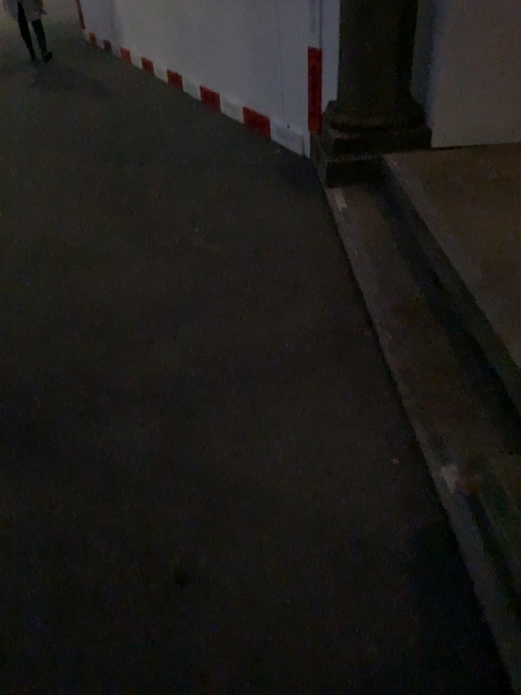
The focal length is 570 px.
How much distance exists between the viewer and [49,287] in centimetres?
286

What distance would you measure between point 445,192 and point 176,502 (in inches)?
81.3

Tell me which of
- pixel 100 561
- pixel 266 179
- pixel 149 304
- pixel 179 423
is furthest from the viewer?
pixel 266 179

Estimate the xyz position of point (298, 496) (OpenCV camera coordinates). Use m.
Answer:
(0.12, 0.47, 1.71)

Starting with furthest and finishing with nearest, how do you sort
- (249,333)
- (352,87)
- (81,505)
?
(352,87) > (249,333) > (81,505)

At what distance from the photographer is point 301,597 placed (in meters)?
1.45

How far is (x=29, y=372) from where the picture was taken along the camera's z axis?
90.7 inches

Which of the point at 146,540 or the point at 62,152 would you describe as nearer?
the point at 146,540

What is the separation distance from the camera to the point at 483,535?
1372 mm

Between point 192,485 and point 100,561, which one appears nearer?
point 100,561

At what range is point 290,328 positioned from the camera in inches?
94.4

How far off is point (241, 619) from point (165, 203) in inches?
107

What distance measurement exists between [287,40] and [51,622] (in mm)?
3625

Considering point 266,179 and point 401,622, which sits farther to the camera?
point 266,179

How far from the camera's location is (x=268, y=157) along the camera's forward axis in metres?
4.12

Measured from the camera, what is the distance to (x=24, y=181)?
412 cm

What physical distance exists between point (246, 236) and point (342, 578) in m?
2.04

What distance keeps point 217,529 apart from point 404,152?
255 centimetres

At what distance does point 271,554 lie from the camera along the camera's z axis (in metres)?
1.56

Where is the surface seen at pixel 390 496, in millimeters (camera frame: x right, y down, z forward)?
(383, 457, 1676)

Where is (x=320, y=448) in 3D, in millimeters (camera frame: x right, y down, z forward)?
(197, 349, 1859)

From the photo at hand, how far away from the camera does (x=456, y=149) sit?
3.33 meters

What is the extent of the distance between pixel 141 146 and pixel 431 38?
7.82 ft
